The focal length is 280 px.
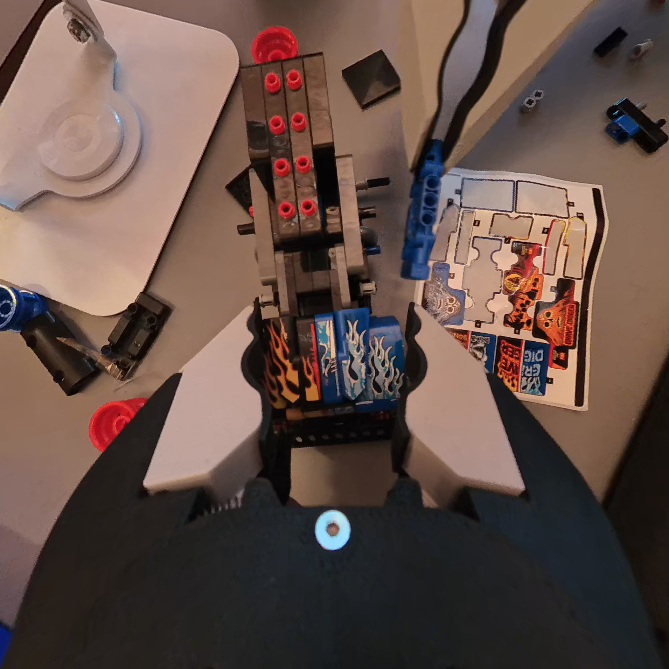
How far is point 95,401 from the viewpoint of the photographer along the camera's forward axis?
0.190m

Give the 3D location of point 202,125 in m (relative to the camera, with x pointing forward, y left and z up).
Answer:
(0.203, 0.095, 0.150)

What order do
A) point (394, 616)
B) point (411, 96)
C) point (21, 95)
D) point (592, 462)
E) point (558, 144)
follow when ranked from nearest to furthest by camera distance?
point (394, 616), point (411, 96), point (592, 462), point (558, 144), point (21, 95)

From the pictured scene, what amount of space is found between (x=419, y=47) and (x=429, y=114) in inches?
0.78

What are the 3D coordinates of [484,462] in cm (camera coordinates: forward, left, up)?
(6.4, -3.4, -2.9)

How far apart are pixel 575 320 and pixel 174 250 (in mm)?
265

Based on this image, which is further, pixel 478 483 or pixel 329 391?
pixel 329 391

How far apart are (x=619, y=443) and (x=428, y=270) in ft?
0.525

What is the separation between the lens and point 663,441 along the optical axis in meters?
0.150

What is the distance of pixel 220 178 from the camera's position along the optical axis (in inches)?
7.90

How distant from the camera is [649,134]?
0.567 feet

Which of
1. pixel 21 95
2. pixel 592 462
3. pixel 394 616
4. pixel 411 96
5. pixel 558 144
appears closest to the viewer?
pixel 394 616

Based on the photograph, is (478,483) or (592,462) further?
(592,462)

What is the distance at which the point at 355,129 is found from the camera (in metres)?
0.197

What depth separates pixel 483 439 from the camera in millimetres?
69

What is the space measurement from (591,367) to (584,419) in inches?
1.23

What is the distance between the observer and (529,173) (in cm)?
18.4

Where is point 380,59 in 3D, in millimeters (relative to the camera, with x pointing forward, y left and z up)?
(198, -32, 193)

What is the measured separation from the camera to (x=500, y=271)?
179 mm

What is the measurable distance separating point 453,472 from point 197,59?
304 mm

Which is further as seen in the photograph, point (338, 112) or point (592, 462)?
point (338, 112)

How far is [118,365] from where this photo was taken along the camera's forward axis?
0.183 meters

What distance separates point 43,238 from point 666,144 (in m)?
0.422
